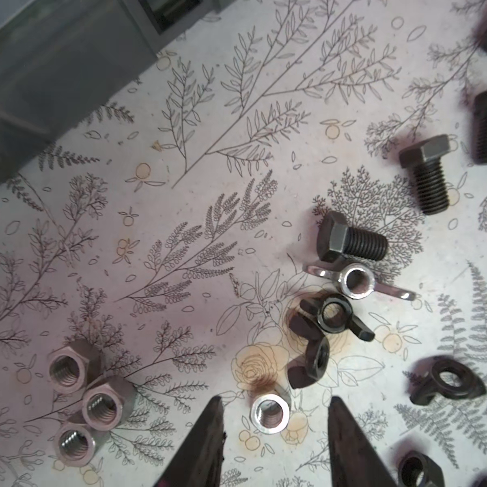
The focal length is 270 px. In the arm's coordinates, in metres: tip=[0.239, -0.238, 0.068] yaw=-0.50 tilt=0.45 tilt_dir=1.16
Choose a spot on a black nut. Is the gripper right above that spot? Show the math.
Black nut: at (416, 464)
Where the gripper would land: (279, 347)
Gap right in the image ≈ 0.076 m
Gap up in the image ≈ -0.061 m
Image right, in the arm's axes = (cos(yaw), sin(yaw)) = (cos(-0.50), sin(-0.50)) = (0.878, -0.479)
Image up, in the arm's axes = (-sin(yaw), cos(yaw)) = (0.479, 0.878)
Move = gap right * image right + gap up * image up = 0.076 * (0.878, -0.479) + (-0.061) * (0.479, 0.878) = (0.038, -0.090) m
Target = tip + move = (0.239, -0.238) + (0.038, -0.090) = (0.277, -0.328) m
Length of the move = sqrt(0.038^2 + (-0.090)^2) = 0.098 m
Lined up (within 0.02 m)? 0.098 >= 0.02, so no
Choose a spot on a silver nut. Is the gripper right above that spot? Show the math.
Silver nut: at (78, 442)
Where the gripper would land: (279, 347)
Gap right in the image ≈ -0.114 m
Gap up in the image ≈ -0.048 m
Image right, in the arm's axes = (cos(yaw), sin(yaw)) = (cos(-0.50), sin(-0.50)) = (0.878, -0.479)
Image up, in the arm's axes = (-sin(yaw), cos(yaw)) = (0.479, 0.878)
Move = gap right * image right + gap up * image up = -0.114 * (0.878, -0.479) + (-0.048) * (0.479, 0.878) = (-0.123, 0.012) m
Target = tip + move = (0.239, -0.238) + (-0.123, 0.012) = (0.116, -0.226) m
Length of the move = sqrt((-0.123)^2 + 0.012^2) = 0.124 m
Lined up (within 0.02 m)? 0.124 >= 0.02, so no
